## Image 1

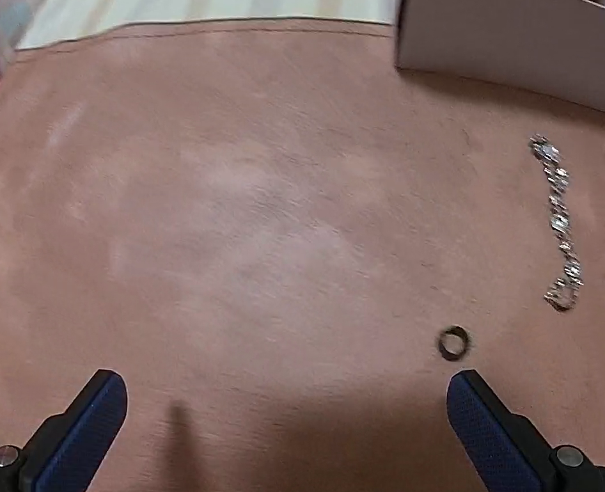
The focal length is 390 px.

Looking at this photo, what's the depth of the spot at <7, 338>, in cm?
15.1 cm

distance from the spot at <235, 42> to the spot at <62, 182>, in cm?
11.9 cm

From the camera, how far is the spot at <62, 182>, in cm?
17.4 cm

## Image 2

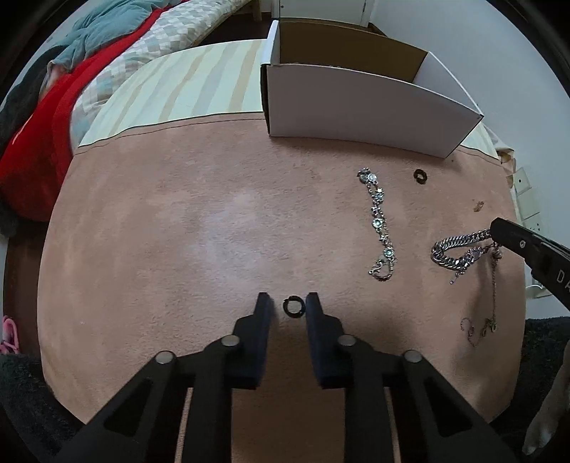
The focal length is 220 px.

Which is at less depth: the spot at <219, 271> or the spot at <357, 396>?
the spot at <357, 396>

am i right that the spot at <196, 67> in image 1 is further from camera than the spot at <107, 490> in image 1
yes

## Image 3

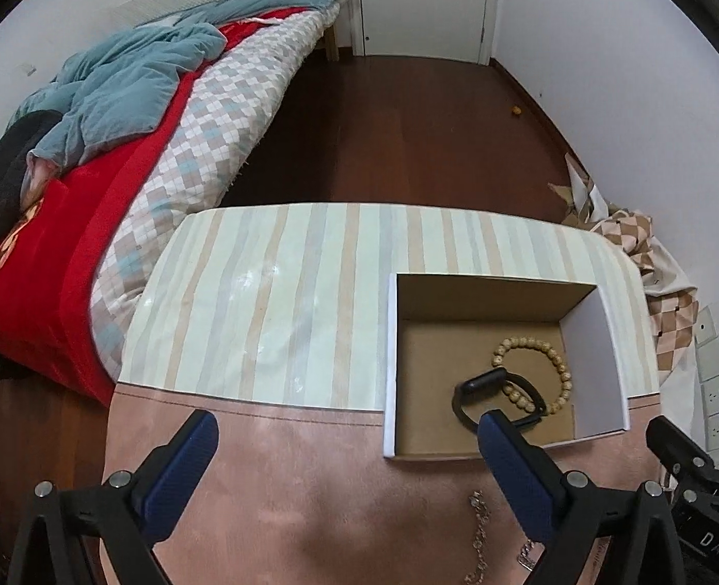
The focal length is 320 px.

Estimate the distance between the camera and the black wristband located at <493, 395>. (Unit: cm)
23.5 cm

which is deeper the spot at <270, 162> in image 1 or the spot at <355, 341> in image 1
the spot at <270, 162> in image 1

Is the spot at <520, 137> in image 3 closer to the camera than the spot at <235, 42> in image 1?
no

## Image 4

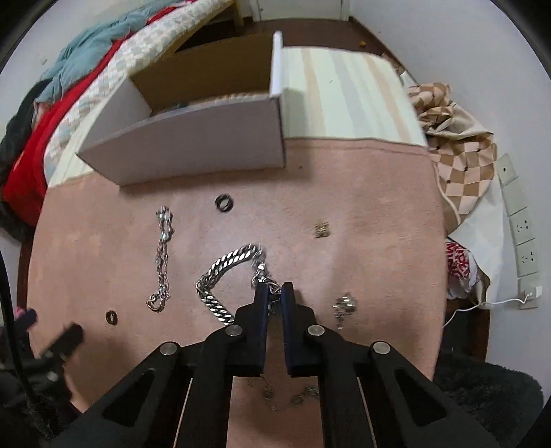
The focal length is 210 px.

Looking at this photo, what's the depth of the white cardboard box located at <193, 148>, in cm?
13.8 cm

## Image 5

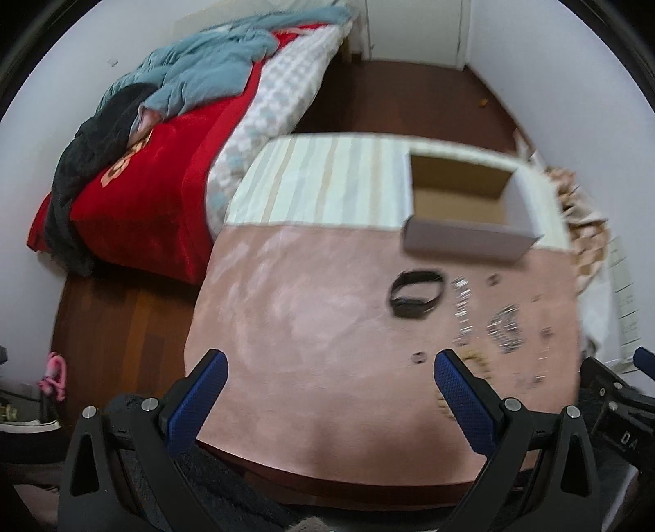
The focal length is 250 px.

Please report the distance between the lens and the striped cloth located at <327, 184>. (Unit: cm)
37.9 cm

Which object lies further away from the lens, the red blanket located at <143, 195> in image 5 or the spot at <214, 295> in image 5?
the red blanket located at <143, 195> in image 5

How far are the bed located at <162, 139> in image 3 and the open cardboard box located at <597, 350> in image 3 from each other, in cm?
63.0 cm

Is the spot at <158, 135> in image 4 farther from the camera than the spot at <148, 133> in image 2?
no

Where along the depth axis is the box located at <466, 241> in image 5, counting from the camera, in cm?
26.7 cm

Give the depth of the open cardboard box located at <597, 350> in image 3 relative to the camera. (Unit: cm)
20.1 cm

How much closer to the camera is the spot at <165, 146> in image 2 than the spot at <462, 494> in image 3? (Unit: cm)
3.4 cm

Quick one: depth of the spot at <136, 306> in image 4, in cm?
14.1 cm

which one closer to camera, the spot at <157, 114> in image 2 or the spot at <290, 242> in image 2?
the spot at <290, 242> in image 2

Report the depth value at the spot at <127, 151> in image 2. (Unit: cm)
16.6 cm

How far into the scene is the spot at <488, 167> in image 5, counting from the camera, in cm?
28.0 cm

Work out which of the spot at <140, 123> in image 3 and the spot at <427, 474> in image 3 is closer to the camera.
the spot at <427, 474> in image 3

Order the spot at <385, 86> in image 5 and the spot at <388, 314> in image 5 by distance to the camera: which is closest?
the spot at <388, 314> in image 5

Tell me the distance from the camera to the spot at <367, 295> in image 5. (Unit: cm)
30.0 cm

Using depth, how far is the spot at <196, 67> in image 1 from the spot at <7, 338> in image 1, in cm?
17.2 cm

